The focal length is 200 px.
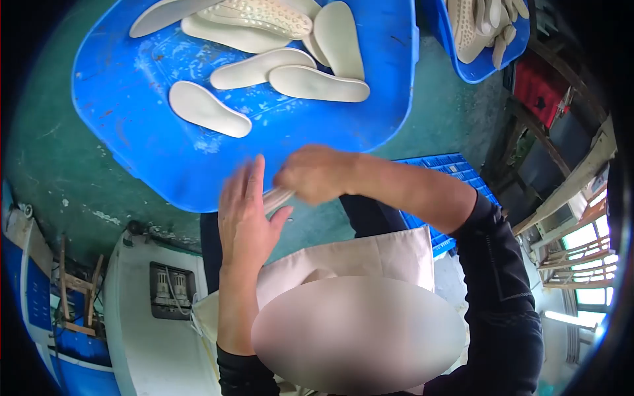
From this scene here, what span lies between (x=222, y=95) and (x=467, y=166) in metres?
1.176

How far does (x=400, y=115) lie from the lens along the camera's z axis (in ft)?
1.348

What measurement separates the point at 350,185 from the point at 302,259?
0.662ft

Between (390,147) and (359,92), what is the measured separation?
40.6cm

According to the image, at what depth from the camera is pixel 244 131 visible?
0.469m

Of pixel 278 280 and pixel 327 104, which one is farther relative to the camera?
pixel 327 104

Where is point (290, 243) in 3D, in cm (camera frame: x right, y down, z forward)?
(-12.0, 21.8, 111.2)

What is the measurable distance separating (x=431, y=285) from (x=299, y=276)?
0.899ft

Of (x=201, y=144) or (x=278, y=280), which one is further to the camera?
(x=201, y=144)

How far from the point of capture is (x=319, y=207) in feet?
3.083

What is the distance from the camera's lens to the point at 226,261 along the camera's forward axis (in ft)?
0.839

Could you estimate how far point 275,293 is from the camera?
0.366 m

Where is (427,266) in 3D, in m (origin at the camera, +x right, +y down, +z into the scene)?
(0.228, 0.122, 0.342)

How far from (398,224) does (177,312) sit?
0.904 meters

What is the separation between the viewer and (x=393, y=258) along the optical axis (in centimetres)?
34.9

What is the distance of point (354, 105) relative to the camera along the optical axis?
455mm

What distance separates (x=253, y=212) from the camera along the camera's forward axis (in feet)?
0.839

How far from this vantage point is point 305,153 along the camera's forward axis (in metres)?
0.293

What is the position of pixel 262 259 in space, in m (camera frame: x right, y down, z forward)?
(-0.069, 0.076, 0.268)

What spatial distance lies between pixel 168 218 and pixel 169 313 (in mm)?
409
